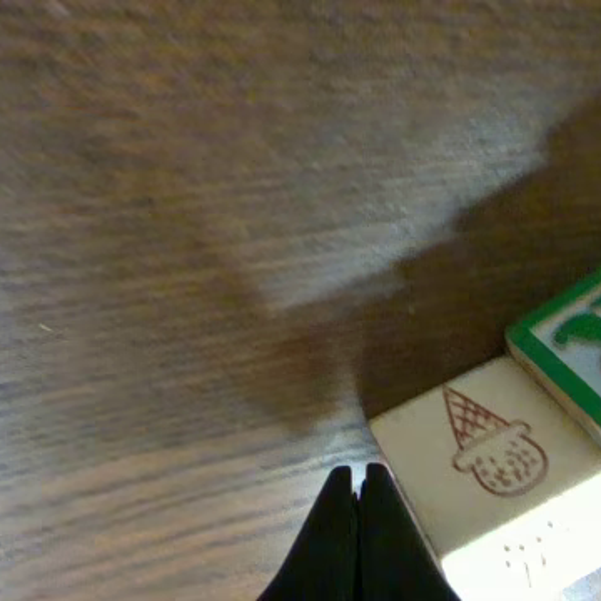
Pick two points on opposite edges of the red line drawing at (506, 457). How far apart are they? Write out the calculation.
True span: about 1.6 cm
Endpoints: (452, 432), (545, 475)
Span in the image = sqrt((545 - 452)^2 + (475 - 432)^2) = 102 px
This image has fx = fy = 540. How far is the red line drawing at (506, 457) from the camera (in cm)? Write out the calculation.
Depth = focal length * true span / span in the image = 540 * 1.6 / 102 = 8.5 cm
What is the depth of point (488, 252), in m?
0.09
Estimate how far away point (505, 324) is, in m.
0.10
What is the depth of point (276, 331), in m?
0.09
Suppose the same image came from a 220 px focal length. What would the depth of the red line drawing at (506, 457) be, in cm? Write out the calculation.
Depth = focal length * true span / span in the image = 220 * 1.6 / 102 = 3.5 cm
